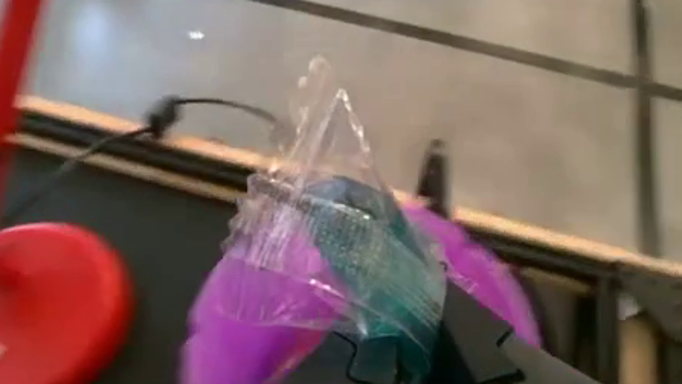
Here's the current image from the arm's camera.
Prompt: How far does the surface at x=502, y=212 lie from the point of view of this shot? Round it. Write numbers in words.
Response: One hundred forty-six centimetres

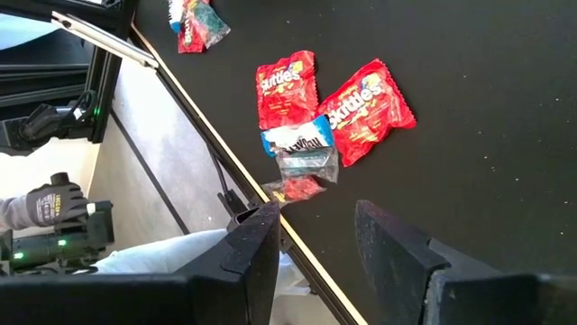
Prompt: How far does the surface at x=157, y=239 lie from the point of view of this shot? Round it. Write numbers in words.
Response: Two hundred thirty-four centimetres

